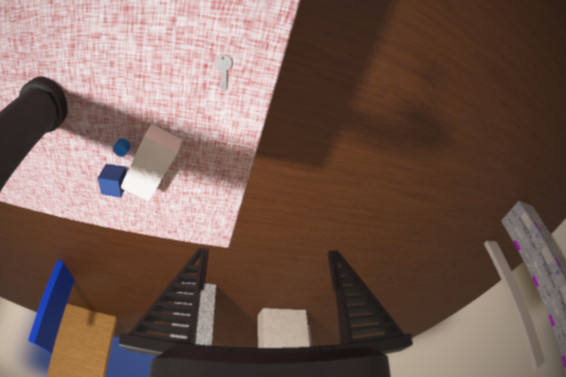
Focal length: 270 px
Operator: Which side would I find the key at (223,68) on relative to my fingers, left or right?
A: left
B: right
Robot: A
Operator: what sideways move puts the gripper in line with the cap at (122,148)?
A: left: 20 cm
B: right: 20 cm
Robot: A
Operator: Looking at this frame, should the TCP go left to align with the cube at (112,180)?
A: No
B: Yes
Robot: B
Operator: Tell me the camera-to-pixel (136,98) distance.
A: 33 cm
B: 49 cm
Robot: A
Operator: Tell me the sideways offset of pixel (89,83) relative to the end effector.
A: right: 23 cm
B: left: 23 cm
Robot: B
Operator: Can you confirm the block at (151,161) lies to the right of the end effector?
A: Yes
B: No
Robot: B
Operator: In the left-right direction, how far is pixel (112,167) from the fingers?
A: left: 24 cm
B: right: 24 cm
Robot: A
